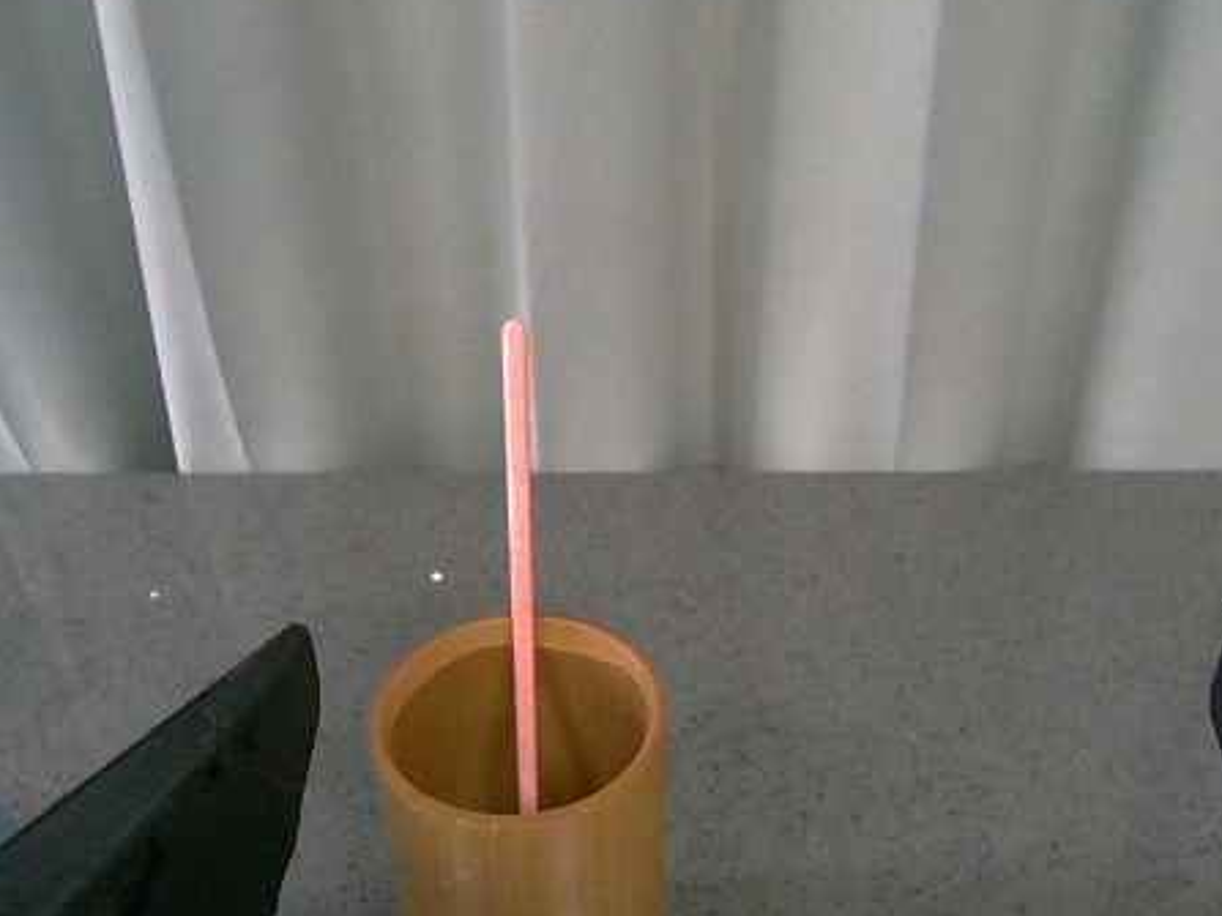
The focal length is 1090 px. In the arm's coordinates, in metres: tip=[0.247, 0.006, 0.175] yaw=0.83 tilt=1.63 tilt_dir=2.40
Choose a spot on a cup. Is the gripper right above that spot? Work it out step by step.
Cup: pixel (534, 911)
Going straight down, the gripper lands: below the image
Error right in the image ≈ -0.043 m
Error up in the image ≈ 0.114 m
Image right, in the arm's axes = (cos(yaw), sin(yaw)) = (cos(0.83), sin(0.83)) = (0.675, 0.738)
Image up, in the arm's axes = (-sin(yaw), cos(yaw)) = (-0.738, 0.675)
Move = error right × image right + error up × image up = -0.043 × (0.675, 0.738) + 0.114 × (-0.738, 0.675) = (-0.113, 0.045) m
Target = tip + move = (0.247, 0.006) + (-0.113, 0.045) = (0.134, 0.051) m
Distance to move = √((-0.113)² + 0.045²) = 0.122 m
Lined up (within 0.02 m)? 0.122 ≥ 0.02, so no
